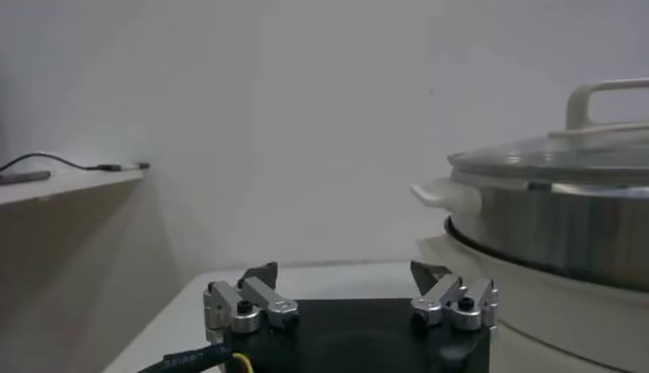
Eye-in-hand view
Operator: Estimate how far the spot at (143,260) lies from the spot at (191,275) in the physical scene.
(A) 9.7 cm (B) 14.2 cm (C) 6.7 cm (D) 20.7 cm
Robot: A
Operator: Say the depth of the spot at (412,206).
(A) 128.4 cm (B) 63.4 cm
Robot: B
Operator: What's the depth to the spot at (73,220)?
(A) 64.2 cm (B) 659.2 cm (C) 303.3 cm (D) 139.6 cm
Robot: A
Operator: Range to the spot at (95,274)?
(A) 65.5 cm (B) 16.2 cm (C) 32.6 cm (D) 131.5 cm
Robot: A
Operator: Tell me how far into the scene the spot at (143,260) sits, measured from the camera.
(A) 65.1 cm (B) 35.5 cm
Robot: A
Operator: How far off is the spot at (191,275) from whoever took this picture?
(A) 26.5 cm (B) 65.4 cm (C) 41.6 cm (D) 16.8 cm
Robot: B
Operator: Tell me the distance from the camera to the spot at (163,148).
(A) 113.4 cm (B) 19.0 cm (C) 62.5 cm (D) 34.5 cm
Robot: C
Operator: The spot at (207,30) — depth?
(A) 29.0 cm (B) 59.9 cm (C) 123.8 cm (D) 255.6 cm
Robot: B
